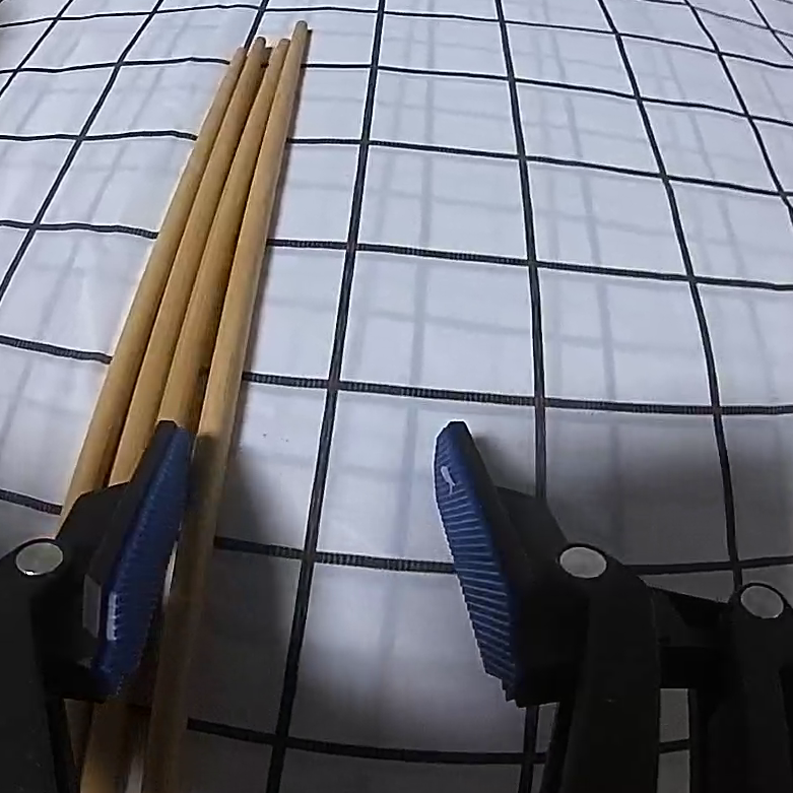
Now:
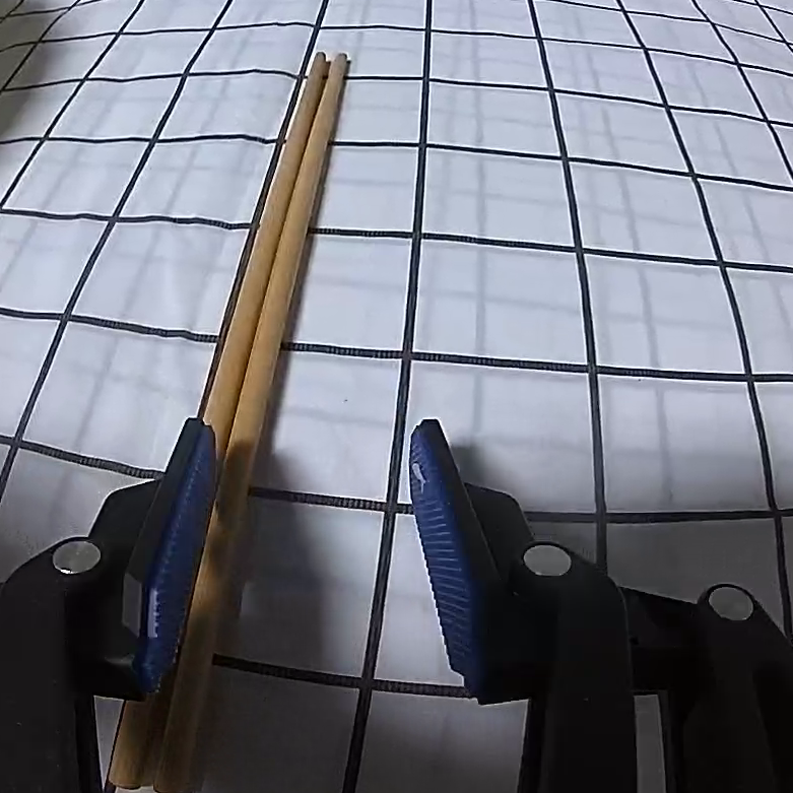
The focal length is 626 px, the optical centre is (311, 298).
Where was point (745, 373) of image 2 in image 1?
[711, 405]
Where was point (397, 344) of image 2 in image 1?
[323, 372]
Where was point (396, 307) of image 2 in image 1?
[325, 328]
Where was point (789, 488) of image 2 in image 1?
[753, 535]
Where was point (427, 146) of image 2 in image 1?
[370, 143]
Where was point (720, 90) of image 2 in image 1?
[698, 81]
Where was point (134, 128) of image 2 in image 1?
[63, 123]
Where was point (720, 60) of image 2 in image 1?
[699, 47]
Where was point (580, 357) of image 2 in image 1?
[526, 388]
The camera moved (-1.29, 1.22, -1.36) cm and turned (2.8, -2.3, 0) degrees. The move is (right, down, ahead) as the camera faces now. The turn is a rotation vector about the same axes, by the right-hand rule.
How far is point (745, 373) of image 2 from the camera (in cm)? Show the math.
Match in image 1: (711, 405)
Lens distortion: too large to triangulate
Estimated depth ~ 13.6 cm
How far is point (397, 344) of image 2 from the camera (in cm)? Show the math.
Match in image 1: (323, 372)
Lens distortion: small
Without the rotation = (323, 372) rotated by (-2.8, 2.3, 0) degrees = (348, 403)
Disparity in y = 403 - 344 = 59 px
Pixels from centre = 403 - 298 = 105 px
Depth = (focal length * move down - pixels from centre * move ahead) / disparity = (626 * 1.22 - 105 * (-1.36)) / 59 = (763.72 - (-142.8)) / 59 = 906.52 / 59 = 15.4 cm
